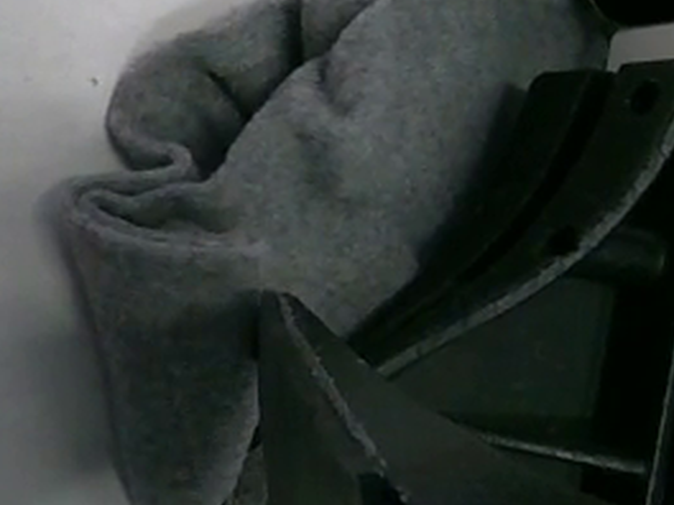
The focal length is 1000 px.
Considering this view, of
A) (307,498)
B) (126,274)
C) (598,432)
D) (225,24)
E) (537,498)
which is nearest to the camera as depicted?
(537,498)

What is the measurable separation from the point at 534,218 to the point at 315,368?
0.118 meters

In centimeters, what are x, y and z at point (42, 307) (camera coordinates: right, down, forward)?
(-5.0, 1.0, 16.6)

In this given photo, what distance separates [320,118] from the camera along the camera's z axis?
0.633 ft

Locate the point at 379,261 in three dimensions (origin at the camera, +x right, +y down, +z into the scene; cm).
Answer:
(0.8, 0.2, 21.4)

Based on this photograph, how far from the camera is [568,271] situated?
0.660ft

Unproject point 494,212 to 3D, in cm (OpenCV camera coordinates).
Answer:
(3.3, -0.9, 22.4)

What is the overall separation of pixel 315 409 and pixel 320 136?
0.102 m

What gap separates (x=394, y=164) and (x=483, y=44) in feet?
0.134

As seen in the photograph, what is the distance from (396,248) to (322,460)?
0.425ft

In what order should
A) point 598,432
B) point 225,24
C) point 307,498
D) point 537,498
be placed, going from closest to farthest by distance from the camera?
point 537,498 < point 307,498 < point 225,24 < point 598,432

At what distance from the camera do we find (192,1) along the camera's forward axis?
182 mm

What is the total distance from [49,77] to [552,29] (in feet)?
0.460

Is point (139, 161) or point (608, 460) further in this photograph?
point (608, 460)

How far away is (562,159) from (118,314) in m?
0.103

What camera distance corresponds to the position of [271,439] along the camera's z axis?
0.132 meters

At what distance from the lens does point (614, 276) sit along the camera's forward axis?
203mm

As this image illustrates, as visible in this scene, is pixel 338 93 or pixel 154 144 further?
pixel 338 93

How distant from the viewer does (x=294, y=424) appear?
0.110 meters

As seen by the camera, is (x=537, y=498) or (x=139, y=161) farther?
(x=139, y=161)

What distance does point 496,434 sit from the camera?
0.202 m

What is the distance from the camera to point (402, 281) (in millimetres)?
220

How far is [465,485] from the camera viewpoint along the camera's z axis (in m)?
0.081
